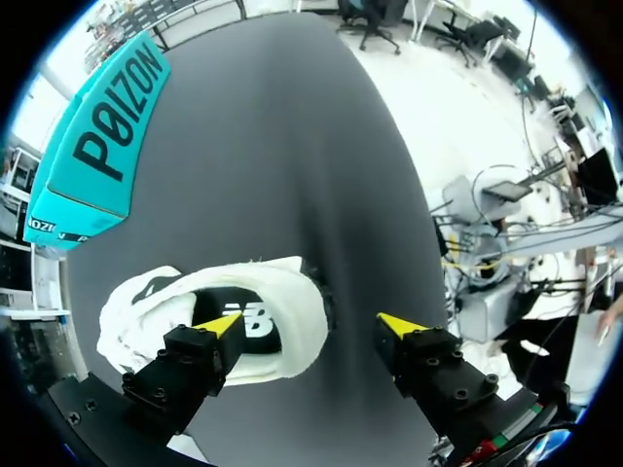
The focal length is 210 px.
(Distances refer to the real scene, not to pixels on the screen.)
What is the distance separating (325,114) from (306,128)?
0.036m

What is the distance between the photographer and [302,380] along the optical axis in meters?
0.180

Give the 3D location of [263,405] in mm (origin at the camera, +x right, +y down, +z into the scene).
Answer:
(-56, 191, 173)

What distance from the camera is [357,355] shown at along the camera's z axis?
184 mm

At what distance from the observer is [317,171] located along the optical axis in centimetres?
21.7

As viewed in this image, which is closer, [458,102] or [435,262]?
[435,262]

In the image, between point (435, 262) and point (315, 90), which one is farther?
point (315, 90)

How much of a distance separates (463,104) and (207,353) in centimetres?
214.0

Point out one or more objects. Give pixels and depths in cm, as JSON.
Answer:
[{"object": "dark insole", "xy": [262, 332], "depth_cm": 14.9}]

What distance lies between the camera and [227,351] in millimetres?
78

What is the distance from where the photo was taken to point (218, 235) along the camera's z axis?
0.206 metres

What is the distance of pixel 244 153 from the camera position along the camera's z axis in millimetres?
222

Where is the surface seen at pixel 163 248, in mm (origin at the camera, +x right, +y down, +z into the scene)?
(-182, 12, 204)

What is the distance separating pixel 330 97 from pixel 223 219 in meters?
0.216

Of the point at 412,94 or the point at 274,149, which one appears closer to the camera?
the point at 274,149

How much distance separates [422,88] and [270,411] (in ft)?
6.468

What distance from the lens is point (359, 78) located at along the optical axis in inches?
9.73

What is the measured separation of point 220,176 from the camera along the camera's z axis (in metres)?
0.218
